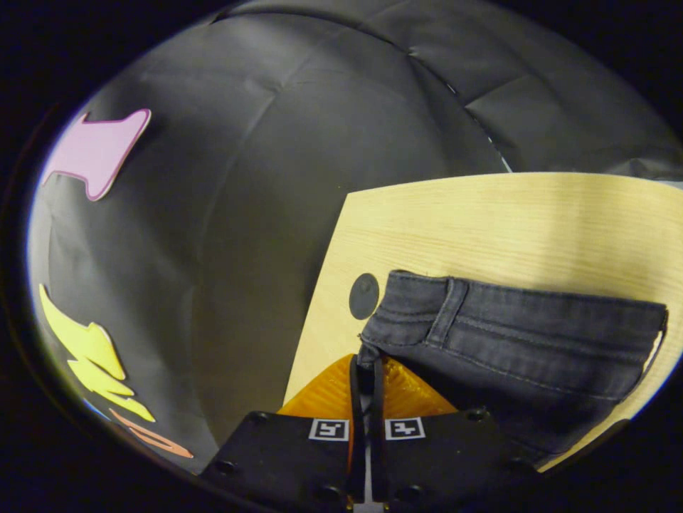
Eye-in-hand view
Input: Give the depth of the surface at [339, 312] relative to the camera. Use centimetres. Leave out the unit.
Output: 27.9
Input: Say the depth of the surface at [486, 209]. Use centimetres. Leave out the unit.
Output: 14.0
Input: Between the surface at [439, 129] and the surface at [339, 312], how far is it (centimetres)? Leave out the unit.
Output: 41.9
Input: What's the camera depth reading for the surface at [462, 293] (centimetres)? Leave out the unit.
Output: 12.7
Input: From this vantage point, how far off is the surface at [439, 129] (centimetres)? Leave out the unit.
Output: 35.5
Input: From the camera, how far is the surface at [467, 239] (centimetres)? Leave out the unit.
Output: 14.8
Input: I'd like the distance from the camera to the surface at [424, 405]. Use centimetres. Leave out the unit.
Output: 7.6
